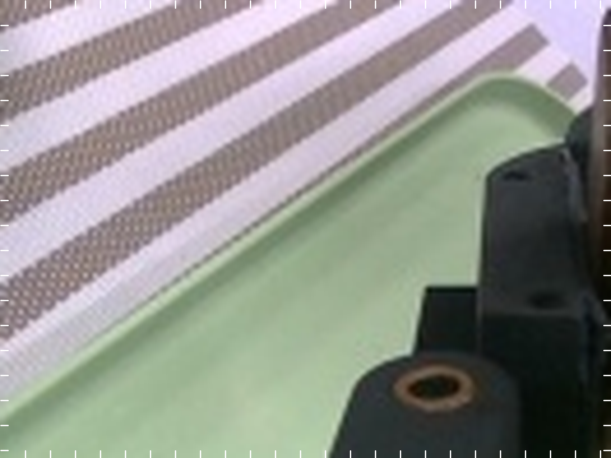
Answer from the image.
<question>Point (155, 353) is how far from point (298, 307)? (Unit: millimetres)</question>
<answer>42 millimetres.</answer>
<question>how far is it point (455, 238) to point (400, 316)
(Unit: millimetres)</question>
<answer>39 millimetres.</answer>
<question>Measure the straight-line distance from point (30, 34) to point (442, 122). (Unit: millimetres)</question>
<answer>126 millimetres.</answer>
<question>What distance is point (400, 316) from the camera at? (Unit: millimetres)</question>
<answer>290 millimetres.</answer>
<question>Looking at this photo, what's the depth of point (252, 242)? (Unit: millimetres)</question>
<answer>268 millimetres.</answer>
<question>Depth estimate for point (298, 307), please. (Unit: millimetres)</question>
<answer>275 millimetres.</answer>
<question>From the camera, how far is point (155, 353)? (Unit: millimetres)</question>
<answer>251 millimetres.</answer>
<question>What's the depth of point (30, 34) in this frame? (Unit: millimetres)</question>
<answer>289 millimetres.</answer>
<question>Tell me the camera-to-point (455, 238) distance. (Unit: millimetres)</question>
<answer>315 millimetres.</answer>
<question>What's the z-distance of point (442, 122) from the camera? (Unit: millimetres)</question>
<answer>332 millimetres.</answer>
